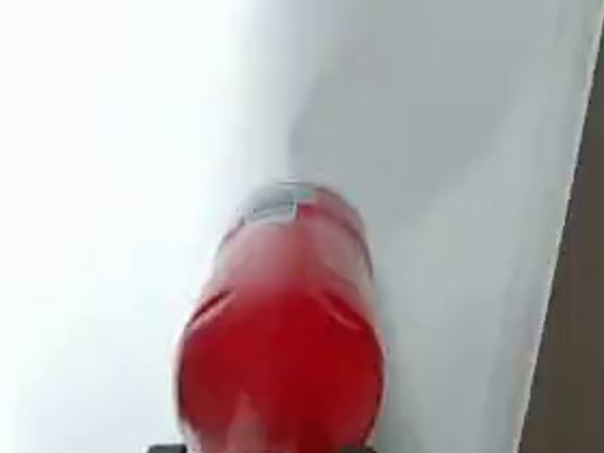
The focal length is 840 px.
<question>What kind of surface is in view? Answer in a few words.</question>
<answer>A plain white surface</answer>
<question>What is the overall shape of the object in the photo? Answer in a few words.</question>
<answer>Roughly cylindrical with rounded edges</answer>
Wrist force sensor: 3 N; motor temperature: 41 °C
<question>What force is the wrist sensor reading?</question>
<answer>The wrist sensor is reading 3 N.</answer>
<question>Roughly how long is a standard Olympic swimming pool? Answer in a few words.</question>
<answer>50 metres</answer>
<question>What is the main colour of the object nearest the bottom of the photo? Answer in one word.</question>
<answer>Red</answer>
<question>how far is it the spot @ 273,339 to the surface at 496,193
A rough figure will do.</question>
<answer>roughly 21 centimetres</answer>
